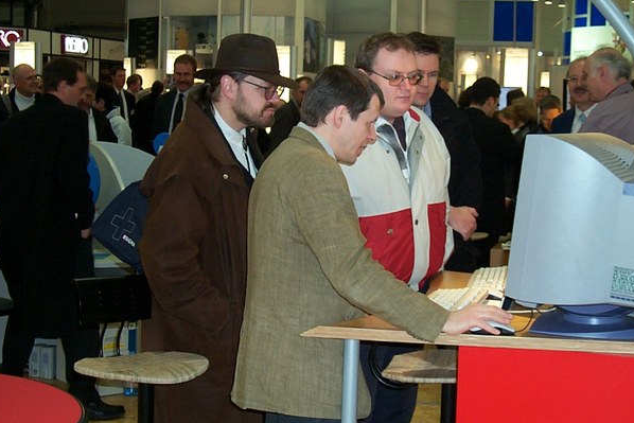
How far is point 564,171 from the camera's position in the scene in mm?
2307

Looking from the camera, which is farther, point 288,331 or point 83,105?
point 83,105

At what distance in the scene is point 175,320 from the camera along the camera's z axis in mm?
3270

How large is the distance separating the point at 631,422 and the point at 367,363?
3.21ft

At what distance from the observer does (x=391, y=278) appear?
2.44 m

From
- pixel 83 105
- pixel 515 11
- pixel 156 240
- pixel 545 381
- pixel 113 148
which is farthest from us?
pixel 515 11

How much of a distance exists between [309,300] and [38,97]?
258 cm

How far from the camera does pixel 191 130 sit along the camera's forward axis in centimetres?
328

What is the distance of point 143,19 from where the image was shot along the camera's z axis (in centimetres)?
1729

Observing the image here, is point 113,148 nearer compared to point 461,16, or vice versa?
point 113,148

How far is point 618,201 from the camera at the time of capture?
7.45 ft

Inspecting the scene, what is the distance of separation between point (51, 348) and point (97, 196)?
0.83m

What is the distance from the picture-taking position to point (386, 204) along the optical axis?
3.03 meters

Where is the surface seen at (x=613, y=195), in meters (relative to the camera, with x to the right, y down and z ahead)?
(0.63, -0.03, 2.27)

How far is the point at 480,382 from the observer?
7.76 feet

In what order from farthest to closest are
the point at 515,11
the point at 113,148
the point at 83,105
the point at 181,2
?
the point at 515,11 > the point at 181,2 > the point at 83,105 > the point at 113,148

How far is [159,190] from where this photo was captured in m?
3.19

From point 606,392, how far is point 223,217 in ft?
4.52

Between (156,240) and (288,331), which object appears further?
(156,240)

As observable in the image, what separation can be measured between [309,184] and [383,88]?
2.74 ft

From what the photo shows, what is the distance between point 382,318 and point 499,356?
0.93 ft

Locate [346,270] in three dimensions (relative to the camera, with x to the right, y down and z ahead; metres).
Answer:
(0.07, 0.13, 2.40)

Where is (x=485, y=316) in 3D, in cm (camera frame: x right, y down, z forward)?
(37, 23, 235)
